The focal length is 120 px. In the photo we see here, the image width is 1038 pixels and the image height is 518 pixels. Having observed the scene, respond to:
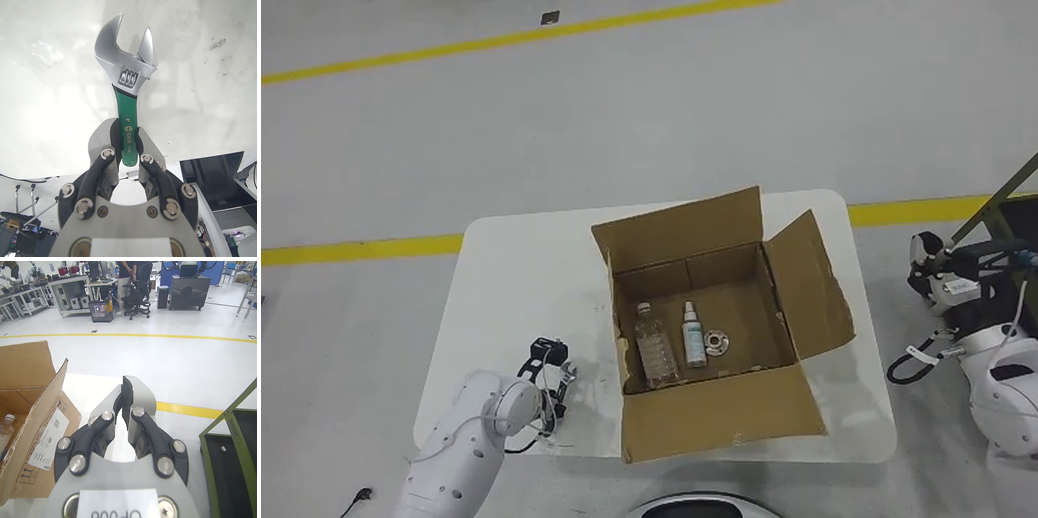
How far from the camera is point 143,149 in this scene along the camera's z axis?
0.336ft

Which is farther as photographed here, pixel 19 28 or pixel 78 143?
pixel 78 143

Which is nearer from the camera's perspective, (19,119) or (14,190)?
(19,119)

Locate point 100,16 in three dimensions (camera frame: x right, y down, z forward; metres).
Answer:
(-0.020, -0.081, 0.080)

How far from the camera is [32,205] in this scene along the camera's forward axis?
1.535 m

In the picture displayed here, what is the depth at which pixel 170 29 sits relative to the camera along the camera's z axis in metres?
0.083

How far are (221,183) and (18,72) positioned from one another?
807 mm

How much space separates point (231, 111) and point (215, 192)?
2.095ft

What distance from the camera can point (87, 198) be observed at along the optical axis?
0.062m

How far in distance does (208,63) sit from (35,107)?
182 mm

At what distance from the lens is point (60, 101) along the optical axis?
12.4 cm

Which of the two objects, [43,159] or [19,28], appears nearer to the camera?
[19,28]

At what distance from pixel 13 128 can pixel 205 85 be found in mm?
240

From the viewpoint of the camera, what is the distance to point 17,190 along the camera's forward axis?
5.487ft

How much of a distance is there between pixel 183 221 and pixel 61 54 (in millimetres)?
143

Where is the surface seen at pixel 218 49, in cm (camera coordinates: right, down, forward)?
(7.4, -6.5, 8.9)

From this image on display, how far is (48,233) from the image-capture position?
124.12 inches

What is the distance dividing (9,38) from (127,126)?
0.129 metres

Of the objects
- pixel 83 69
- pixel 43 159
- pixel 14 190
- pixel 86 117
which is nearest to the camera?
pixel 83 69

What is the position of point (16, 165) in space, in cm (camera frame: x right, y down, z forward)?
(-21.8, 7.2, 21.3)

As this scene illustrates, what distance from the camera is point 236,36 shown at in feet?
0.269

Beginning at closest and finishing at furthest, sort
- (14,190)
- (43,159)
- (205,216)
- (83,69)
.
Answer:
(83,69)
(43,159)
(205,216)
(14,190)

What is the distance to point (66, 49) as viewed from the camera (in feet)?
0.308
